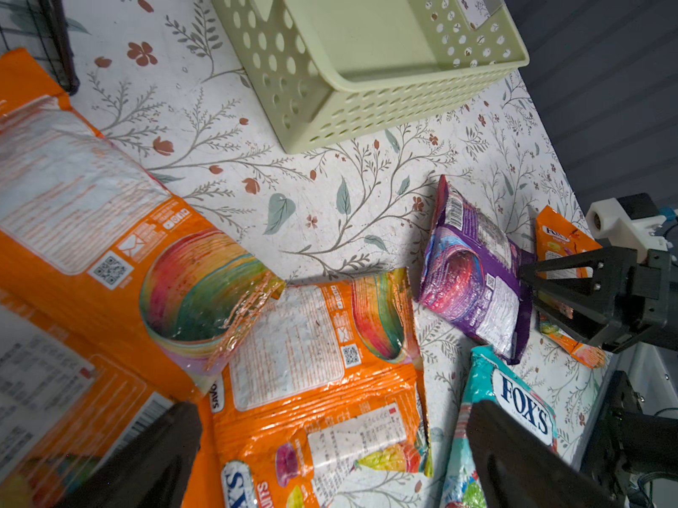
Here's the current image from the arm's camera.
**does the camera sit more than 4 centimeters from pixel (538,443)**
Yes.

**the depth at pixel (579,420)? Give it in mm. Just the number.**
351

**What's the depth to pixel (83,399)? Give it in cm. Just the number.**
11.0

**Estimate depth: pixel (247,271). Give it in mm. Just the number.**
154

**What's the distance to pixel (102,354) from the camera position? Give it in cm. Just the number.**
11.4

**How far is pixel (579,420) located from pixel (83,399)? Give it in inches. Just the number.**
18.8

